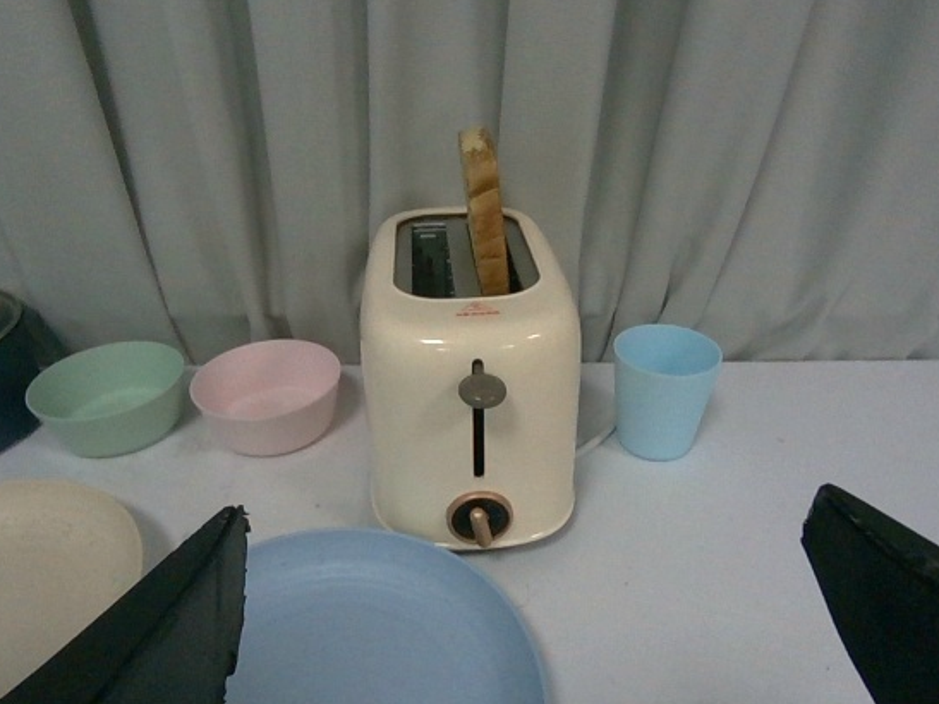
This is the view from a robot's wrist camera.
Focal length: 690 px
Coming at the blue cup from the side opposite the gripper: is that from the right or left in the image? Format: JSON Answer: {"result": "right"}
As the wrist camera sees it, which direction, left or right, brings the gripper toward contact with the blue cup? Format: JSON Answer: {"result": "right"}
